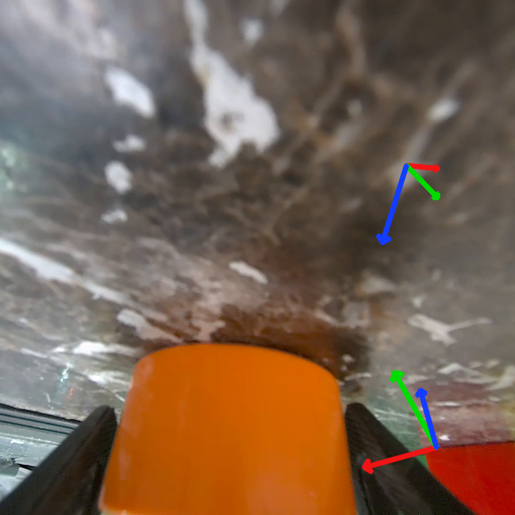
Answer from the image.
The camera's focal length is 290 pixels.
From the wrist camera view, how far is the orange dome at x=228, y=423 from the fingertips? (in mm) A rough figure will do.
Approx. 39 millimetres
